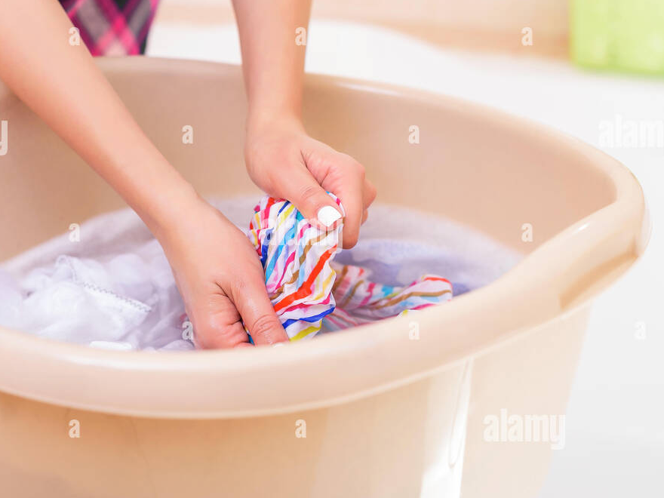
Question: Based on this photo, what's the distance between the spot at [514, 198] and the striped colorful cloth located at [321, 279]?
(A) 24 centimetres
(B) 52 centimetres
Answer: A

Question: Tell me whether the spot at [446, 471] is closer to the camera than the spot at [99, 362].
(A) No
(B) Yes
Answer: A

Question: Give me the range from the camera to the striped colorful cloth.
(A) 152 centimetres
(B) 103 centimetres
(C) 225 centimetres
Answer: B

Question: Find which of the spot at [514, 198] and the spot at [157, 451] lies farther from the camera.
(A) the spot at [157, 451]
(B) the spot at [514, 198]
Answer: B

